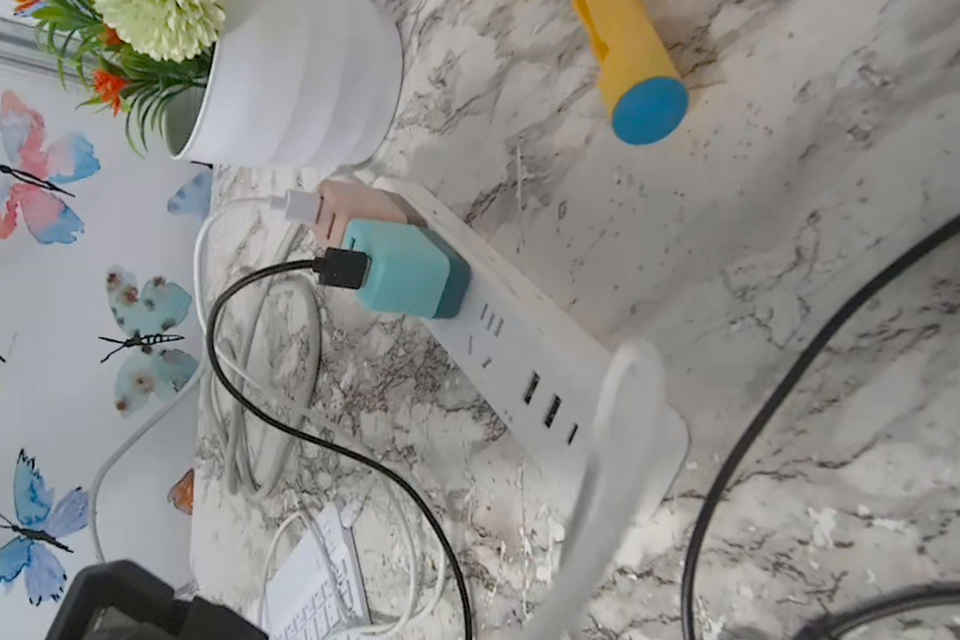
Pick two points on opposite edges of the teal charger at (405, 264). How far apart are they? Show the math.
Real size ≈ 3.6 cm
Edge pixels: (399, 313), (410, 224)
Size in the image = sqrt((410 - 399)^2 + (313 - 224)^2) = 90 px
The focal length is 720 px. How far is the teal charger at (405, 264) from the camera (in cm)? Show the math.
Distance = focal length * real size / size in the image = 720 * 3.6 / 90 = 28.8 cm
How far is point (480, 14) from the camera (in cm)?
37.5
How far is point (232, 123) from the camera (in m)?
0.391
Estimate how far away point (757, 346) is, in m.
0.225
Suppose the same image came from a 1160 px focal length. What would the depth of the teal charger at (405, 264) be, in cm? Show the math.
Distance = focal length * real size / size in the image = 1160 * 3.6 / 90 = 46.4 cm
